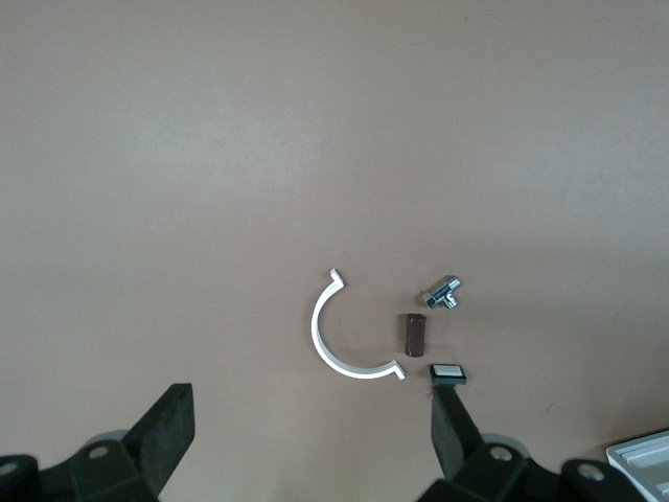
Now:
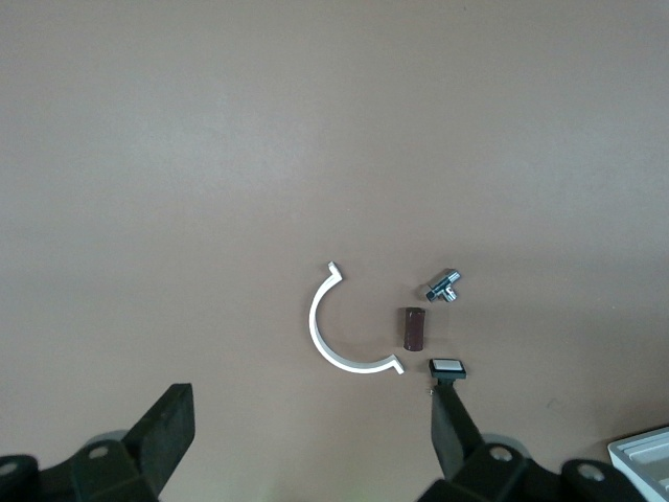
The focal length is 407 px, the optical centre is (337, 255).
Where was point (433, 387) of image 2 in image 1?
[433, 391]
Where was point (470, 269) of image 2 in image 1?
[471, 276]
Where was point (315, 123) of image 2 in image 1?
[317, 131]
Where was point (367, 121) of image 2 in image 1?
[368, 129]
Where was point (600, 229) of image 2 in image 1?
[599, 236]
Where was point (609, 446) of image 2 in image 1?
[608, 450]
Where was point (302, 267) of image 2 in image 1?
[304, 273]
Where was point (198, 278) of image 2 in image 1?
[201, 284]
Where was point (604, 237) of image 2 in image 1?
[604, 244]
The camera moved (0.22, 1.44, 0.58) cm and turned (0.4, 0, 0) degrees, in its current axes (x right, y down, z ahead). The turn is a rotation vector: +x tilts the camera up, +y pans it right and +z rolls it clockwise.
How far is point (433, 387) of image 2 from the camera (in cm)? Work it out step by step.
Match in image 1: (433, 391)
Lens distortion: small
Corrected for the turn = (433, 391) rotated by (-0.4, 0, 0) degrees = (433, 394)
Disparity in y = 394 - 387 = 7 px, too small to triangulate
Estimated depth ≈ 64.0 cm
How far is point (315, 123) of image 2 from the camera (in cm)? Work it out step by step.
Match in image 1: (317, 131)
Lens distortion: small
Corrected for the turn = (317, 131) rotated by (-0.4, 0, 0) degrees = (317, 134)
Disparity in y = 134 - 123 = 11 px
Pixels from centre = 134 - 255 = -121 px
Depth = (focal length * move down - pixels from centre * move ahead) / disparity = (407 * 1.44 - (-121) * 0.58) / 11 = (586.08 - (-70.18)) / 11 = 656.26 / 11 = 59.7 cm
